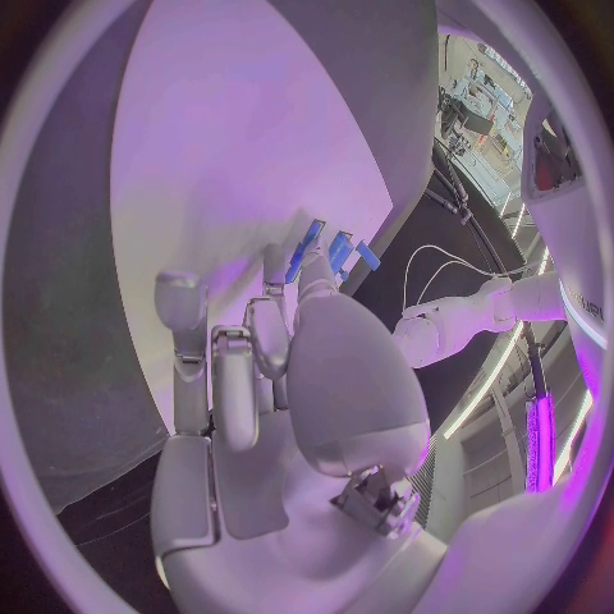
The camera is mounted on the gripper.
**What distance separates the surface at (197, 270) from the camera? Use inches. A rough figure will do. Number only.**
3

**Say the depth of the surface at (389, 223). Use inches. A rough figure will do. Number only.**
15

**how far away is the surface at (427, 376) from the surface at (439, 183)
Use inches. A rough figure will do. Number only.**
33

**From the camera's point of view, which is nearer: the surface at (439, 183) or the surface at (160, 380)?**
surface at (160, 380)

